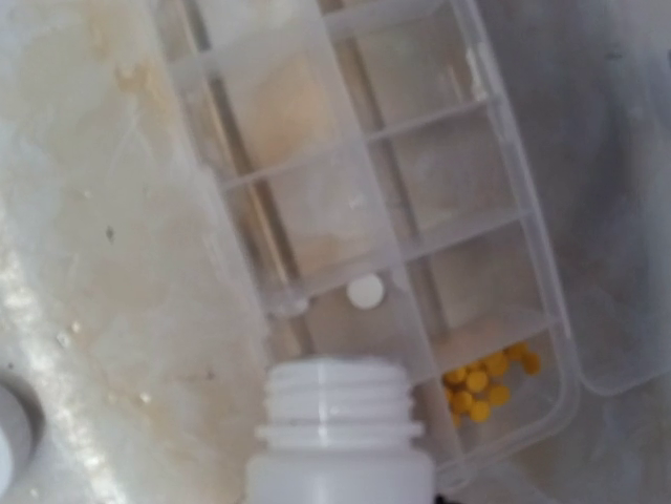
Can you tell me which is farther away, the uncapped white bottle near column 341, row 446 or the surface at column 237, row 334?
surface at column 237, row 334
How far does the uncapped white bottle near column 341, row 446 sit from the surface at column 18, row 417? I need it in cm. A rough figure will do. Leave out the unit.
8
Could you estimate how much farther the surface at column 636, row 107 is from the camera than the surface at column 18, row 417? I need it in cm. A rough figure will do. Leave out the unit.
3
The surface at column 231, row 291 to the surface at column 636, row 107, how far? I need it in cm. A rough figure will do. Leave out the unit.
12
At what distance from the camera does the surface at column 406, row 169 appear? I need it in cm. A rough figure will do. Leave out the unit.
13
